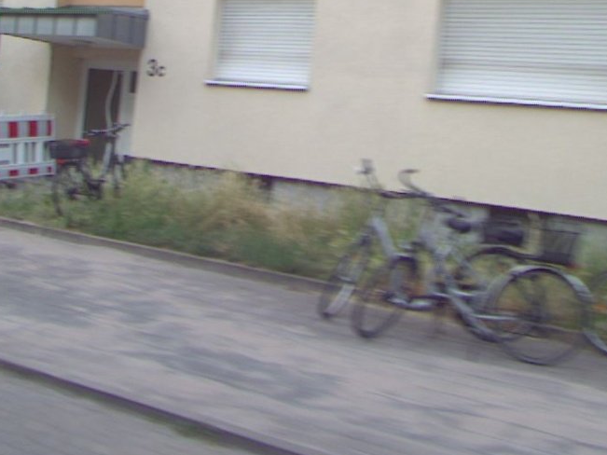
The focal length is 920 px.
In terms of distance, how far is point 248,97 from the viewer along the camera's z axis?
12.7 m

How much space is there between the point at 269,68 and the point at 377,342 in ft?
21.6

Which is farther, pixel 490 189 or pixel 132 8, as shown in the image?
pixel 132 8

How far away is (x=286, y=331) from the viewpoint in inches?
276

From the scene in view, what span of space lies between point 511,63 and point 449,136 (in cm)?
109

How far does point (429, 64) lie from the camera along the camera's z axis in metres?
11.3

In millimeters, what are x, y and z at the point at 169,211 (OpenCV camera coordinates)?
(-1559, -191, 10581)

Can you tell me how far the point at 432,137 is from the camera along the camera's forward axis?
1127cm

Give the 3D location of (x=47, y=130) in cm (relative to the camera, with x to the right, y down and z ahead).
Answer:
(-422, -154, 1489)

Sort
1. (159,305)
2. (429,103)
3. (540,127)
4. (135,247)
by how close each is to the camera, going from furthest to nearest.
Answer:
1. (429,103)
2. (540,127)
3. (135,247)
4. (159,305)

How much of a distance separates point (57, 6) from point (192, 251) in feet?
23.0

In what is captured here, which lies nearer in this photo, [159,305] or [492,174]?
[159,305]

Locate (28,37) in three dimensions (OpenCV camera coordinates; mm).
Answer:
(-4332, -2868, 14162)

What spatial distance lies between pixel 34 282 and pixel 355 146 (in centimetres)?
519

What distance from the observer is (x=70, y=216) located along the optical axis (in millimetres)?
10499

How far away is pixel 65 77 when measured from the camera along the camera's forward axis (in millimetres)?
15221

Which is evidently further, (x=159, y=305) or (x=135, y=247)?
(x=135, y=247)

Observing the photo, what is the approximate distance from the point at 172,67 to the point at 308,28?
2.31 meters

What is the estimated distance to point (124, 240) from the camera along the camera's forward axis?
10.1 metres

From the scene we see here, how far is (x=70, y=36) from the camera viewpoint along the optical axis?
13.2 m

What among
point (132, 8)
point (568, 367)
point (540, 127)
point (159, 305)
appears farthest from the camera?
point (132, 8)

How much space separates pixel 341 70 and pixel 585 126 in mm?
3216

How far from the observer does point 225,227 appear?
10.8 m
